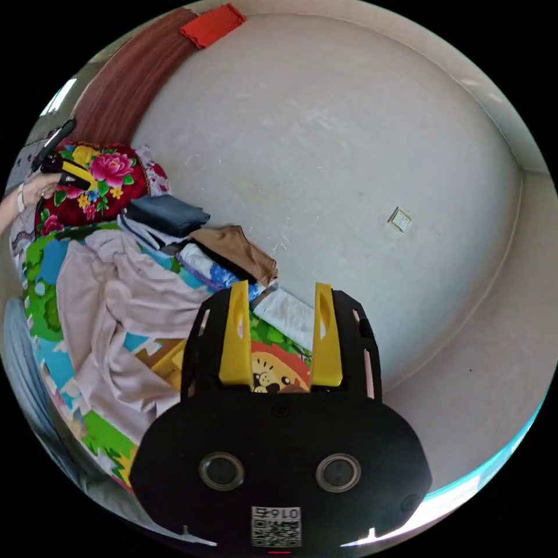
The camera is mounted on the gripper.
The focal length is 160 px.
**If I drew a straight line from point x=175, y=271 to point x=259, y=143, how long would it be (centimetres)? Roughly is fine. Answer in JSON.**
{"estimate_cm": 86}

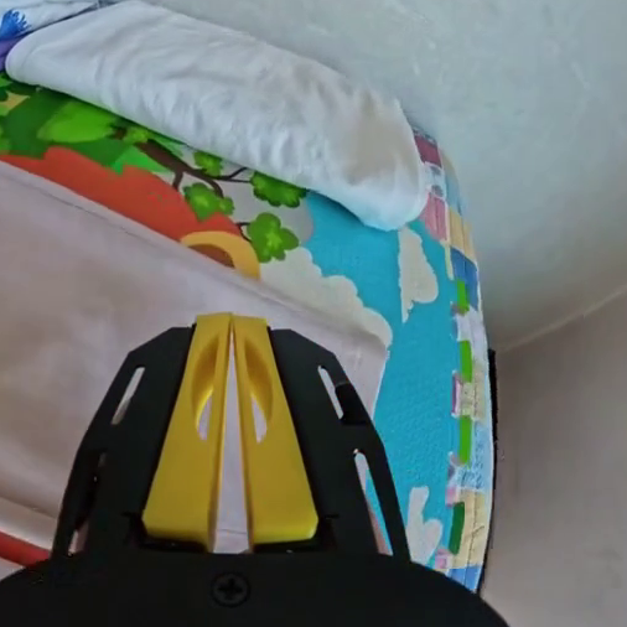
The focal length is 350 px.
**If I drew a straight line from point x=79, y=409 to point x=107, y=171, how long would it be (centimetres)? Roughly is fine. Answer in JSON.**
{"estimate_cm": 24}

